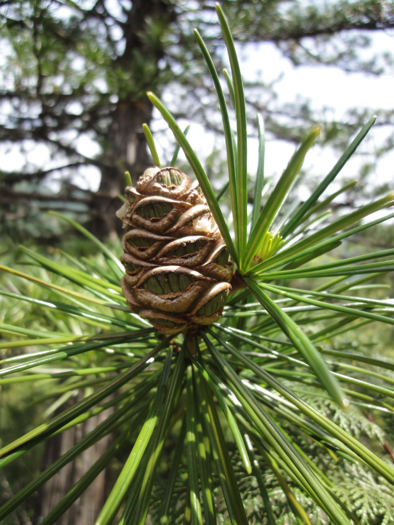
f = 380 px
Prompt: Let's figure out how wide the pine cone is.
[1] 24 mm
[2] 44 mm
[3] 82 mm
Response: [2] 44 mm

Prompt: What is the longest measurement of the pine cone?
[1] 14 mm
[2] 42 mm
[3] 72 mm
[4] 24 mm
Response: [3] 72 mm

Prompt: what depth is the pine cone at
[1] 305 mm
[2] 587 mm
[3] 83 mm
[4] 159 mm
Response: [4] 159 mm

